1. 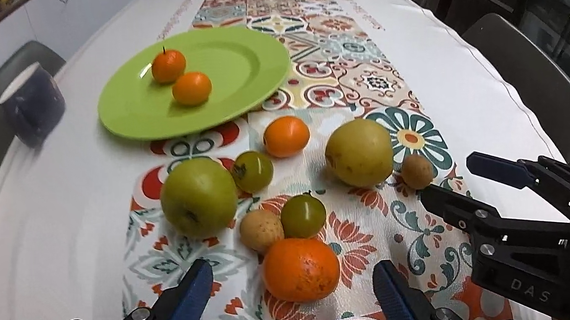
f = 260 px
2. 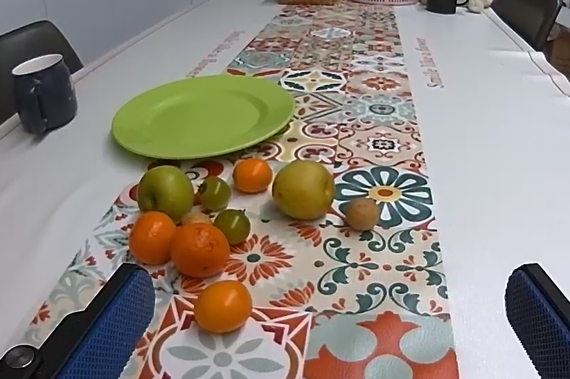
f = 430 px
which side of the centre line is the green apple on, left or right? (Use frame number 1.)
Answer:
left
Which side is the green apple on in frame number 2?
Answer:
left
